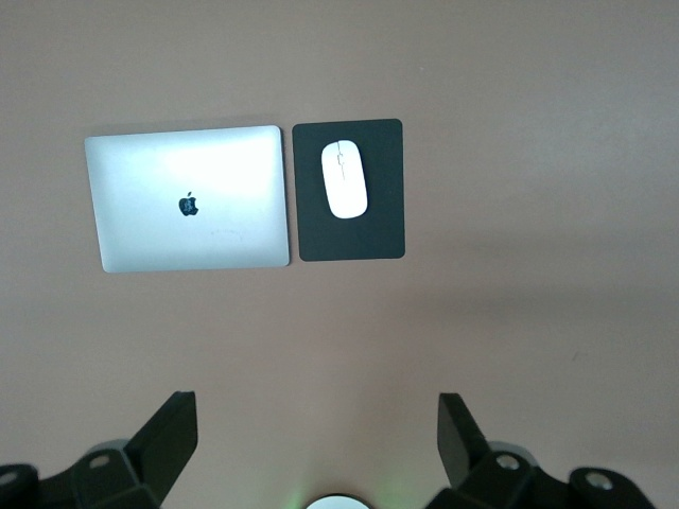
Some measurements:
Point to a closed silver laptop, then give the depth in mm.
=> (190, 197), 628 mm
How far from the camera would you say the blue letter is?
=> not in the image
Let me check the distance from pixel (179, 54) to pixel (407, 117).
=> 347 mm
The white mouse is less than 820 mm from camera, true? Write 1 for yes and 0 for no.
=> 1
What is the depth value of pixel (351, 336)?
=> 663 mm
